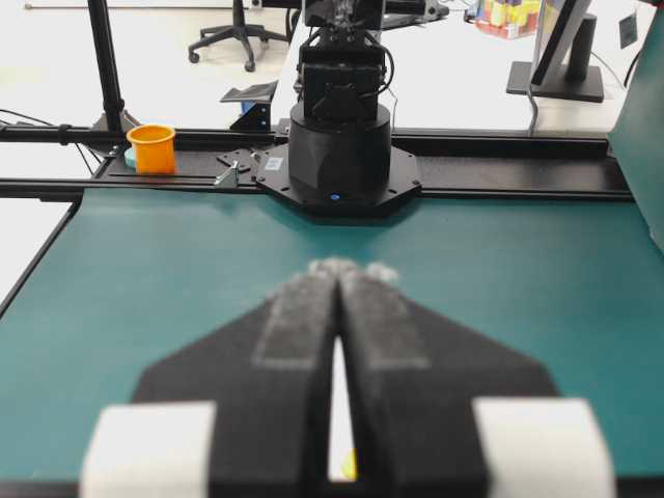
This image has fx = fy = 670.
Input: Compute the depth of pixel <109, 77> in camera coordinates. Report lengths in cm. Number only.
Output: 97.4
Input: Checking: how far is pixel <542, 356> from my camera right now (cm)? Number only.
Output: 57.9
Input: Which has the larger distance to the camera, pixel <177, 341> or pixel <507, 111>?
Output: pixel <507, 111>
